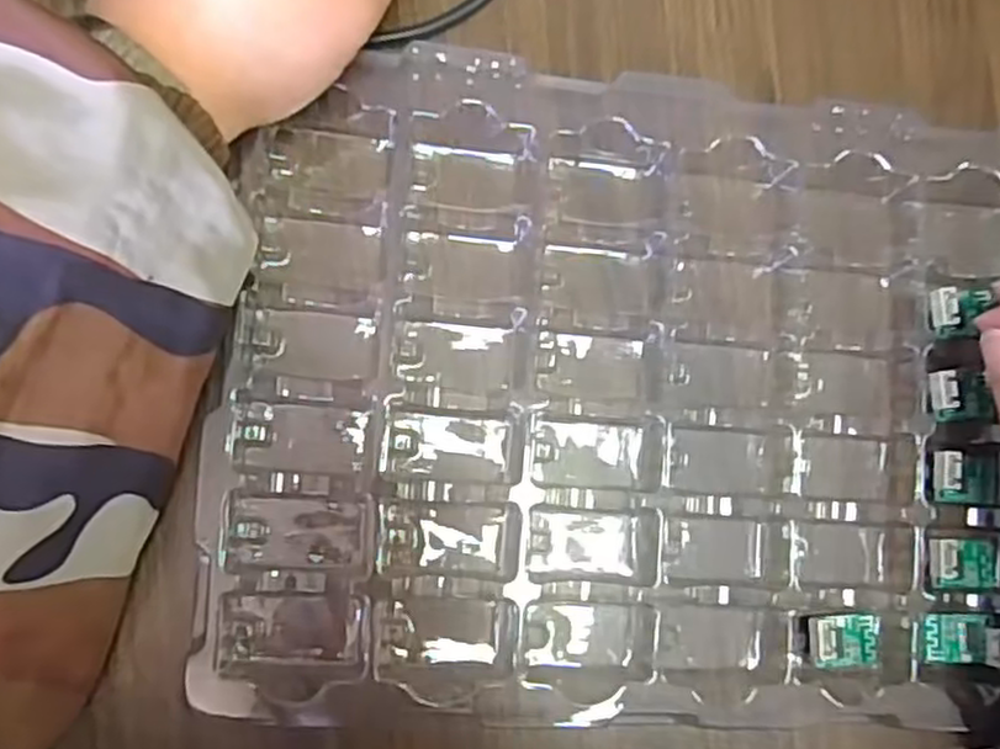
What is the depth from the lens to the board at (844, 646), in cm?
29.4
